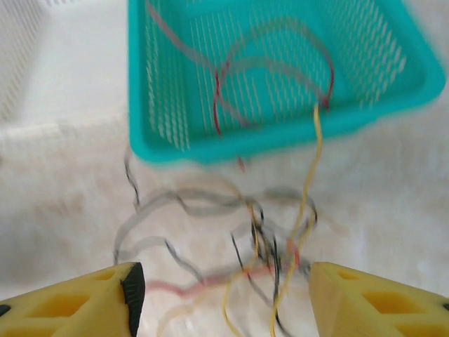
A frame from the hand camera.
Q: In the image from the wrist camera, what shift lines the gripper up on the teal basket seen at column 389, row 70?
(A) right by 153 millimeters, then up by 46 millimeters
(B) right by 153 millimeters, then down by 46 millimeters
(C) left by 153 millimeters, then down by 46 millimeters
(D) left by 153 millimeters, then up by 46 millimeters
A: A
Q: Estimate how far from the lens the teal basket seen at column 389, row 70 is.
(A) 254 millimeters
(B) 180 millimeters
A: A
